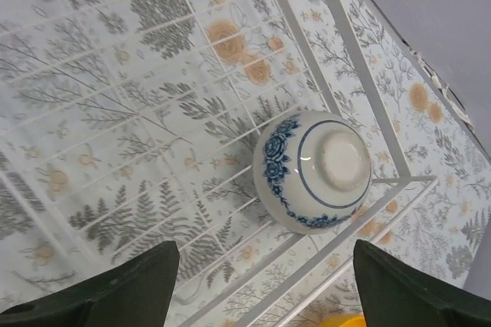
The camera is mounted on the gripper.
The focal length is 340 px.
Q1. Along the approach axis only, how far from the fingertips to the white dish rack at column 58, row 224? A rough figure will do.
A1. 0.08 metres

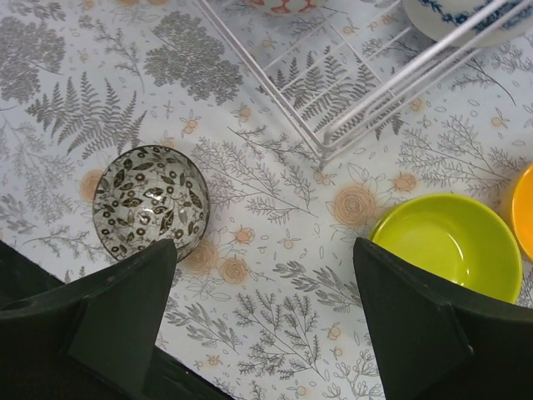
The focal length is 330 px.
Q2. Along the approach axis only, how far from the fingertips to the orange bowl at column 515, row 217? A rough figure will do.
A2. 0.08 metres

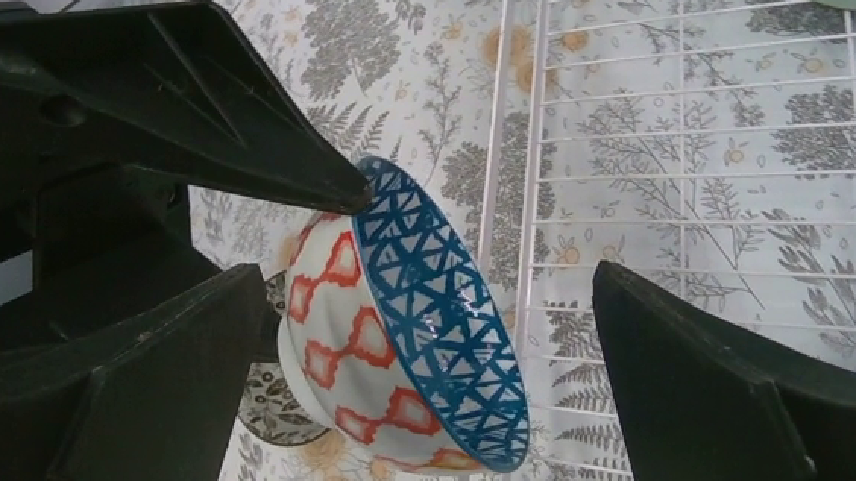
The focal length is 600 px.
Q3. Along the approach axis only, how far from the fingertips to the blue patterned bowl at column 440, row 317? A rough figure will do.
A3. 0.03 metres

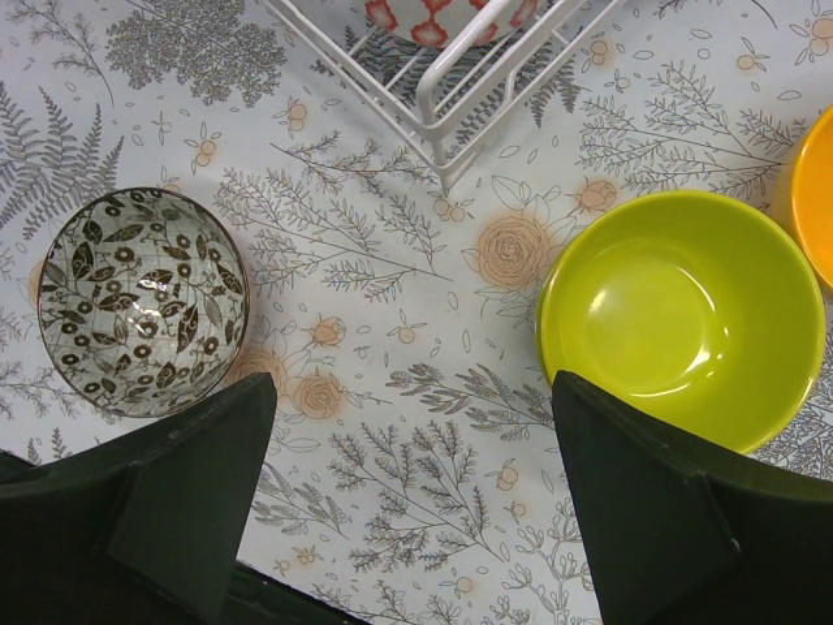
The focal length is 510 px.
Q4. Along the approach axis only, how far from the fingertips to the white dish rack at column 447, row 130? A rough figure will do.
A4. 0.11 metres

